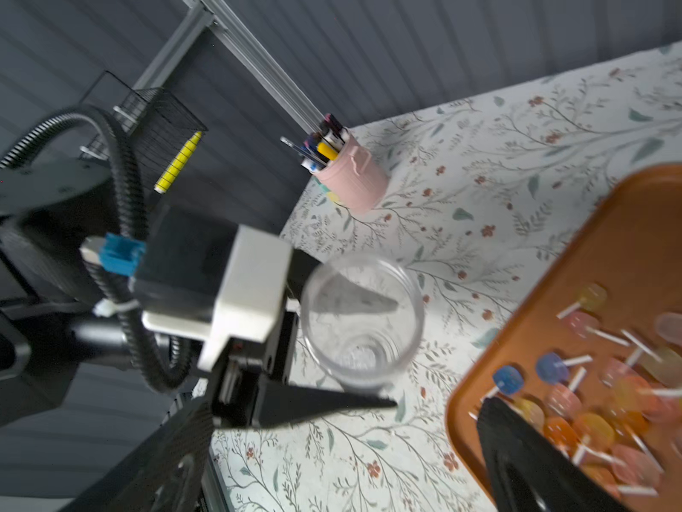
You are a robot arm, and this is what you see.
what sideways move puts the gripper in line with the pink bucket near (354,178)? [cm] Reply in plain English.
The lateral move that lines the hand up with the pink bucket is 0.5 cm right.
How far in front of the tool tip does the pink bucket sit along the gripper's axis, ignoring sideways offset? [cm] Reply in plain English.
The fingertips would draw level with the pink bucket after a forward move of 42.0 cm.
How far ahead of the fingertips, along the approach axis, is the orange tray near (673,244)? [cm] Reply in plain English.
Along the gripper's pointing direction, the orange tray lies ahead of the fingertips by 15.1 cm.
In this wrist-cam shot, is the orange tray right of the fingers?
Yes.
